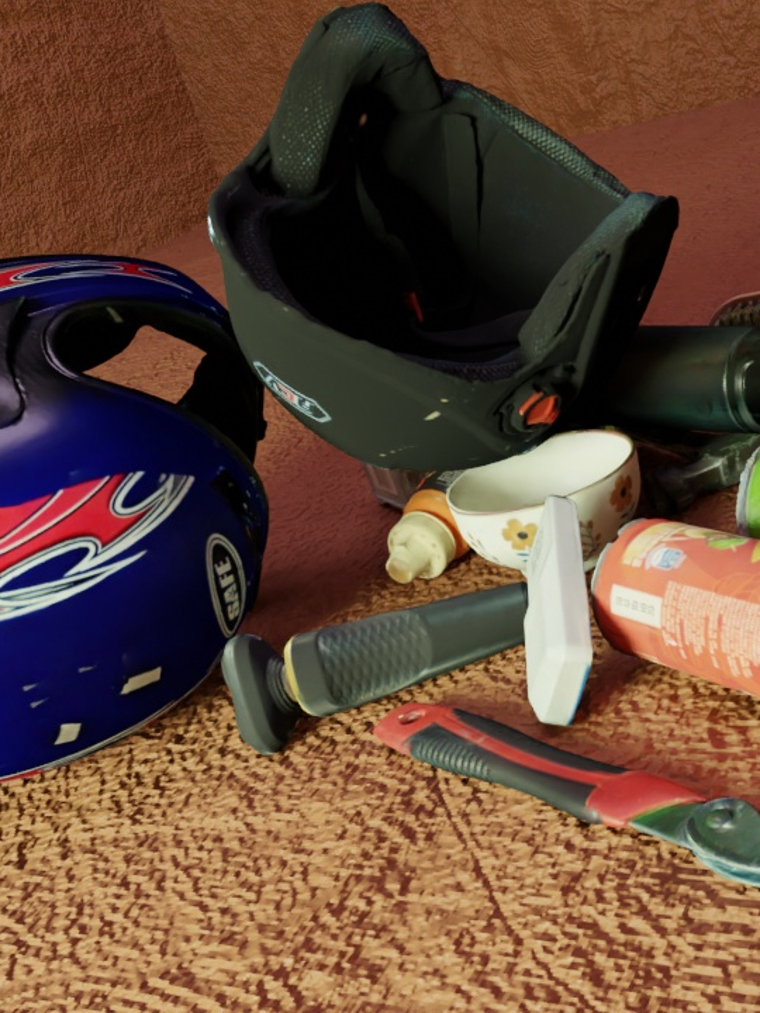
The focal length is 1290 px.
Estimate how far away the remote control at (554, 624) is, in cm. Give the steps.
Opposite edges: (550, 496), (563, 725)
Actual size across the line of sight ≈ 11.2 cm
Size in pixels = √((563 - 550)² + (725 - 496)²) = 229 px
Distance from the camera = focal length × actual size / size in pixels = 1290 × 11.2 / 229 = 63.1 cm
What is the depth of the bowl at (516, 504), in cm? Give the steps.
Opposite edges: (447, 499), (638, 499)
Actual size across the line of sight ≈ 11.2 cm
Size in pixels = 638 - 447 = 191 px
Distance from the camera = focal length × actual size / size in pixels = 1290 × 11.2 / 191 = 75.6 cm
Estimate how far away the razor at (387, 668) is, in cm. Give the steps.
Opposite edges: (232, 697), (522, 641)
Actual size across the line of sight ≈ 15.3 cm
Size in pixels = √((522 - 232)² + (697 - 641)²) = 295 px
Distance from the camera = focal length × actual size / size in pixels = 1290 × 15.3 / 295 = 66.9 cm
